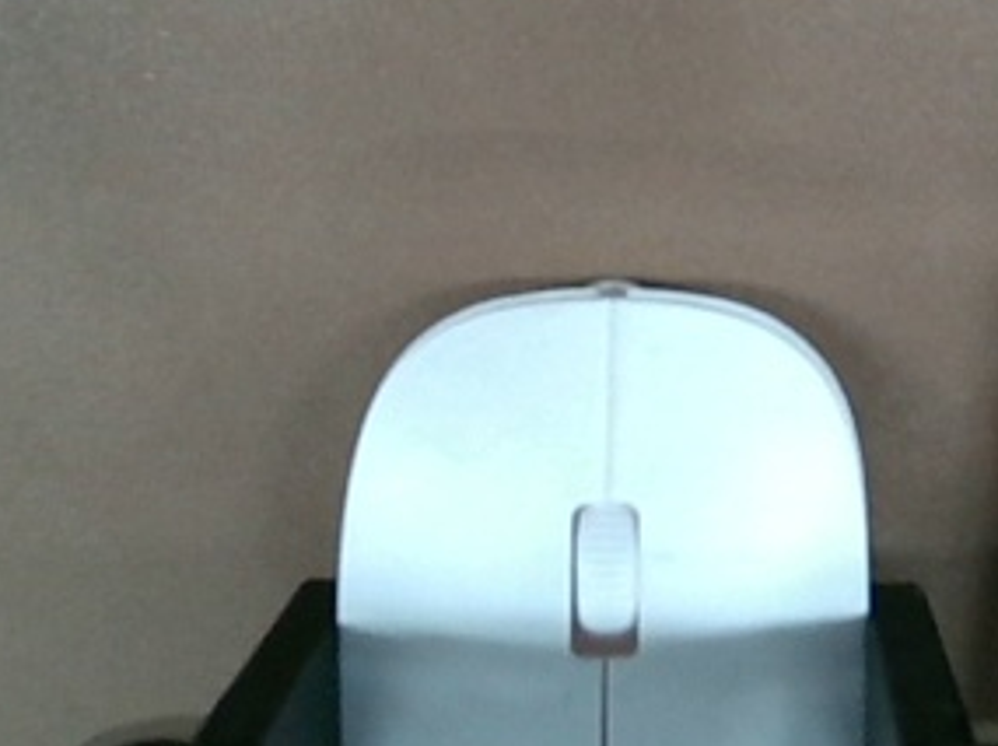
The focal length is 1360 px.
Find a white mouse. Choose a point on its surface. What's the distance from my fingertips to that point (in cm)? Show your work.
Where the fingertips would meet: at (608, 700), depth ≈ 16.4 cm
White mouse: at (607, 520), depth ≈ 14.4 cm
Ahead = object depth - fingertip depth = 14.4 - 16.4 = -2.0 cm
Right of the fingertips ≈ 0.1 cm
Down from the fingertips ≈ -2.7 cm
Distance = √(ahead² + right² + down²) = √((-2.0)² + 0.1² + (-2.7)²) = 3.4 cm
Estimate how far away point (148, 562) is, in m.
0.157
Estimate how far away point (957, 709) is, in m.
0.131
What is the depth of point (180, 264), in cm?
15.0
